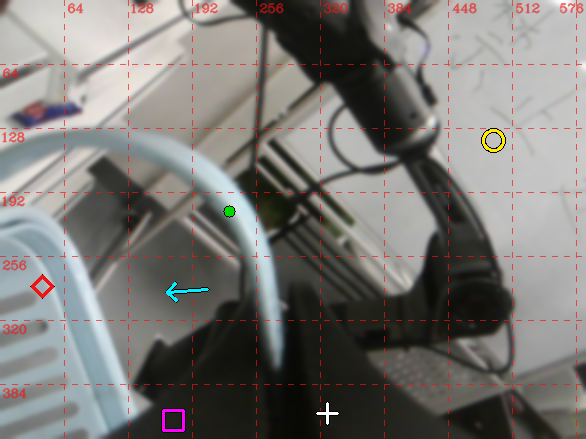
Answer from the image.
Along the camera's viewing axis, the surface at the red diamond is 26.2 centimeters out.
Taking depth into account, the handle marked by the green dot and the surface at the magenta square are 3.8 centimeters apart.
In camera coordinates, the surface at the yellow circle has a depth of 110.7 centimeters.
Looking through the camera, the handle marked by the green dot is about 8.7 centimeters away.
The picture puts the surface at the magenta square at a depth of 6.1 centimeters.
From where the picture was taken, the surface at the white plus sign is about 6.4 centimeters away.
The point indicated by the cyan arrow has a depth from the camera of 163.6 centimeters.
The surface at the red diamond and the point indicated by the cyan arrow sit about 142.9 centimeters from each other.
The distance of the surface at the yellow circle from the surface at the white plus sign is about 117.3 centimeters.
